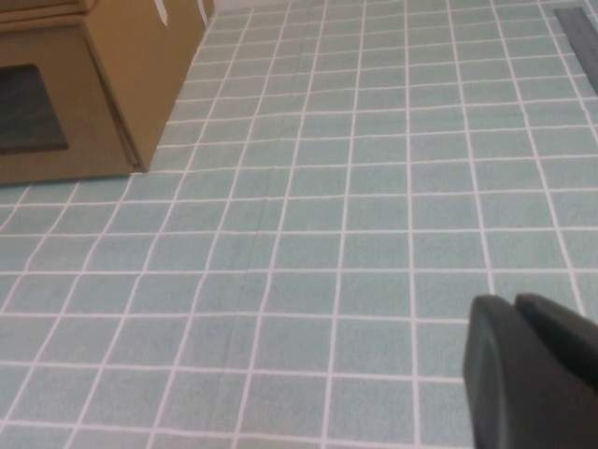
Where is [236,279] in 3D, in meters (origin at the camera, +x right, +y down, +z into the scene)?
(-0.039, 0.034, 0.399)

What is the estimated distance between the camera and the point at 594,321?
0.333m

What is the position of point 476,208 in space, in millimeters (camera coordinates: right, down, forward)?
(135, -17, 415)

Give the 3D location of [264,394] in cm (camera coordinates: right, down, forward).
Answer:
(-1.6, 9.5, 32.9)

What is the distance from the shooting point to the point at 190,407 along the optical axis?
33.1 centimetres

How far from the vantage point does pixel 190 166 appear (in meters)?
0.509

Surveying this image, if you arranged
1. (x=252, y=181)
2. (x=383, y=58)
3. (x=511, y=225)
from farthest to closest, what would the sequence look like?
(x=383, y=58) → (x=252, y=181) → (x=511, y=225)

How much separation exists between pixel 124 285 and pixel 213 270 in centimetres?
6.6

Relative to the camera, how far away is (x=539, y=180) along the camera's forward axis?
427 millimetres

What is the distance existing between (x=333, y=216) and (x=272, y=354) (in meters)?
0.129

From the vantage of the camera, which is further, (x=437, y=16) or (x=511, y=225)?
(x=437, y=16)

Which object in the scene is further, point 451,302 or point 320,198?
point 320,198

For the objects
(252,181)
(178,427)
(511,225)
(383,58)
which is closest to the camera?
(178,427)

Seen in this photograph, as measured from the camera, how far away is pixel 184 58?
0.635 metres

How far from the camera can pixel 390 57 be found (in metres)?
0.601

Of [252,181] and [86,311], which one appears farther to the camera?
[252,181]

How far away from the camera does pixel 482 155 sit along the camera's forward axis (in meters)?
0.458

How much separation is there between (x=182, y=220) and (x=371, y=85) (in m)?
0.242

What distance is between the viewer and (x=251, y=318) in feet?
1.217

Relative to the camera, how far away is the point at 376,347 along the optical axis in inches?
13.44

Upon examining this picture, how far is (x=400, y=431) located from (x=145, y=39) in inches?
16.10

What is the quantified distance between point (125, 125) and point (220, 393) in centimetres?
25.7

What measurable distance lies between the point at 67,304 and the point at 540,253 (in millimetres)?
328
